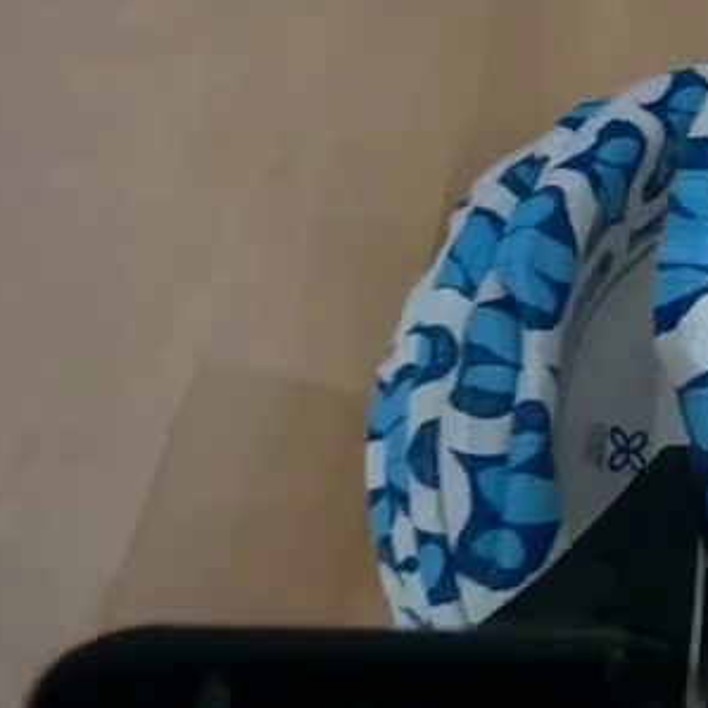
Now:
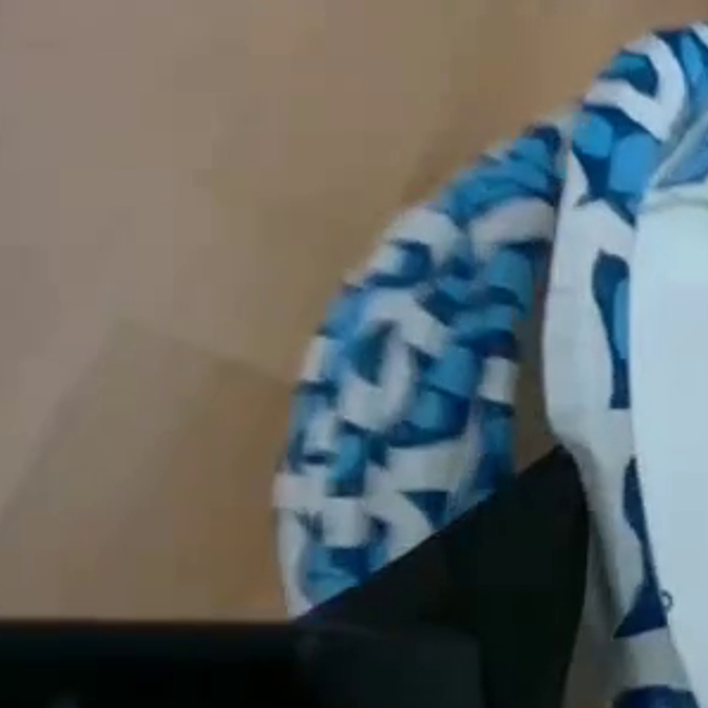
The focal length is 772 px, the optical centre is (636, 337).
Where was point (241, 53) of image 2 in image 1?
[274, 92]
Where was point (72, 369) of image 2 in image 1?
[169, 408]
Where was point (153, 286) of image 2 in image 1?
[227, 323]
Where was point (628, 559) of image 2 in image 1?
moved
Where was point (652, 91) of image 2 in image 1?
moved
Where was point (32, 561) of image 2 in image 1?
[161, 581]
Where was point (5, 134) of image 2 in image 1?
[82, 208]
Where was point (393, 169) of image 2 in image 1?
[431, 176]
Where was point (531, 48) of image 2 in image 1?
[551, 30]
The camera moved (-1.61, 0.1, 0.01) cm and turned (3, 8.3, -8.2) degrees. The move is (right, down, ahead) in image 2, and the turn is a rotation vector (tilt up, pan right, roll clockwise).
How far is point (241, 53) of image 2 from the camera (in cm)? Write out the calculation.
Same point in image 1: (274, 92)
Lens distortion: small
With the camera's turn undone = (274, 92) rotated by (-3, -8.3, 8.2) degrees = (175, 58)
Shift in x = 175 − 241 = -66 px
Pixels from centre = 175 − 636 = -461 px
Depth = (focal length × move right − pixels from centre × move ahead) / shift = (772 × (-1.61) − (-461) × 0.01) / (-66) = (-1242.92 − (-4.61)) / (-66) = -1238.31 / (-66) = 18.8 cm
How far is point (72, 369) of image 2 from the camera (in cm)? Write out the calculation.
Same point in image 1: (169, 408)
Lens distortion: too large to triangulate
Depth ≈ 15.2 cm
